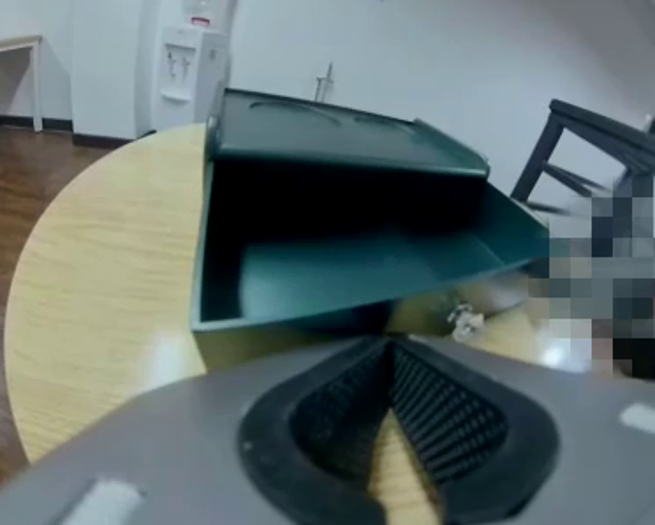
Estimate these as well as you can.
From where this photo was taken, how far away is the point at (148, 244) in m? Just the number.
0.16
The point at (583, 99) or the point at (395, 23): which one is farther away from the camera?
point at (583, 99)
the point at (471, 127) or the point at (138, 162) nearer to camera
point at (138, 162)
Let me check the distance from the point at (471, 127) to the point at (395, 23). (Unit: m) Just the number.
1.01
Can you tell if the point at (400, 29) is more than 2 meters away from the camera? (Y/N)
N
